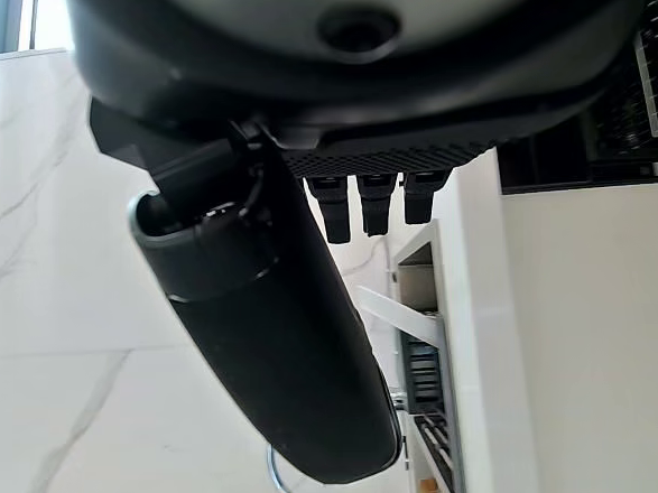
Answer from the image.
- Compute the depth of the surface at 55,373 in camera coordinates. Give it in inches. Round it. Use a full sentence.
- The surface at 55,373 sits 32 inches from the camera.
- What distance is the surface at 146,470 from the camera at in inches? Round it. Use a full sentence.
- The range from the camera to the surface at 146,470 is 30 inches.
- Tell me if the surface at 110,337 is nearer to the camera than 49 inches.
- Yes.
- Which sits closer to the camera, the surface at 387,192 or the surface at 484,225, in this frame? Use a full sentence.
- Looking at the surface at 387,192 and the surface at 484,225, the camera sits closer to the surface at 387,192.
- Nearer to camera: the surface at 392,83, or the surface at 55,492? Use a full sentence.
- Comparing the surface at 392,83 and the surface at 55,492, the smaller distance from the camera belongs to the surface at 392,83.
